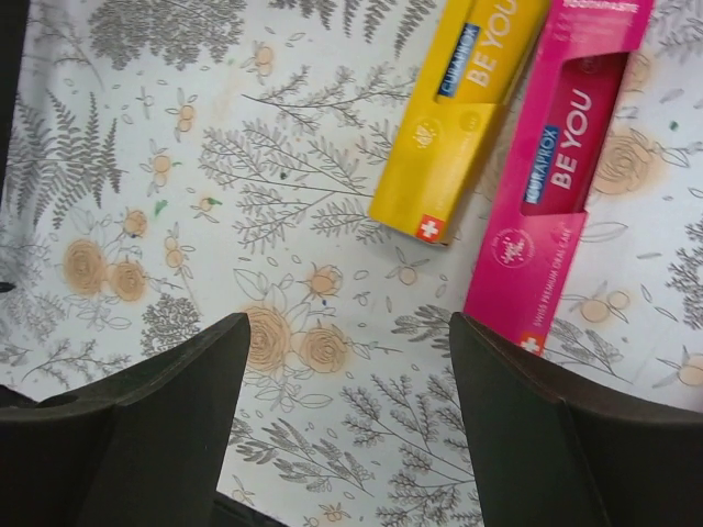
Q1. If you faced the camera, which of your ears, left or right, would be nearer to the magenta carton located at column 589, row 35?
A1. Left.

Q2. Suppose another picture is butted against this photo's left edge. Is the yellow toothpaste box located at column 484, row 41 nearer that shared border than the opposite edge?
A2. No.

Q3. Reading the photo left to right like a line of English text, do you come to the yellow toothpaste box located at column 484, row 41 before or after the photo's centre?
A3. After.

